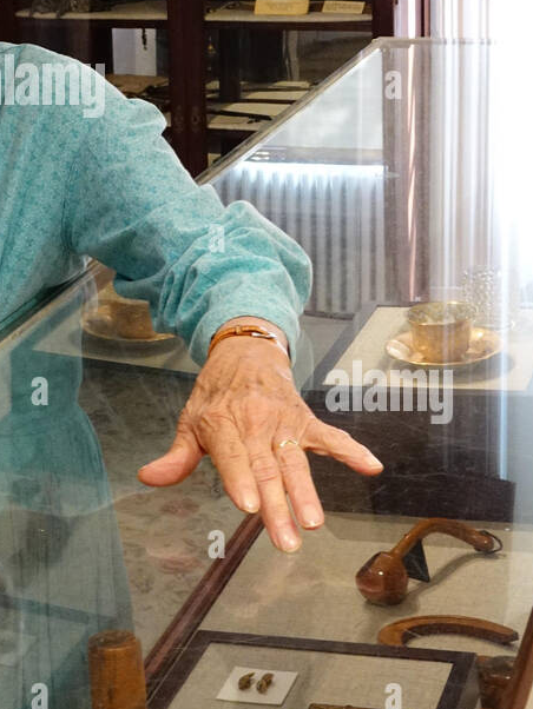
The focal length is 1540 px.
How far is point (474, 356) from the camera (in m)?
1.473
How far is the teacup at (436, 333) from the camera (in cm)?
151.0
